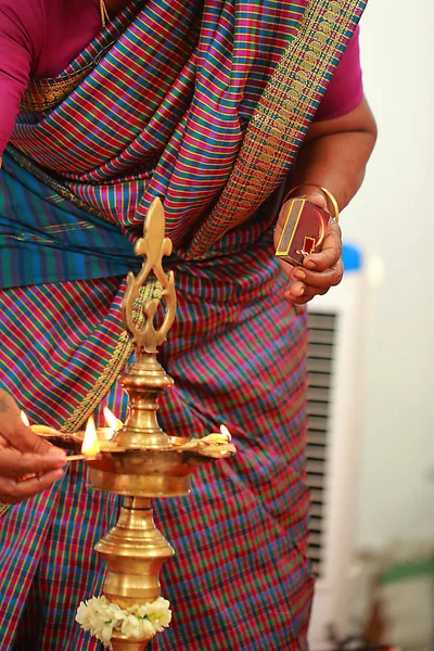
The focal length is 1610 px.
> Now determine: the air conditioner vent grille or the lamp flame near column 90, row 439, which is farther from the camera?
The air conditioner vent grille.
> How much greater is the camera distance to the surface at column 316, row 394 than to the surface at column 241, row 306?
1.15 meters.
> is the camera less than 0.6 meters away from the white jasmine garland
Nope.
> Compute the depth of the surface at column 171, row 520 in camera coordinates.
2.02 meters.
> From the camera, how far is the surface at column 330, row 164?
2.08 meters.
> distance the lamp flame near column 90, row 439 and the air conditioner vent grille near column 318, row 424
1.81 meters.
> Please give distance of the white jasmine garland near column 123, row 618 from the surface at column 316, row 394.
1.77 meters.
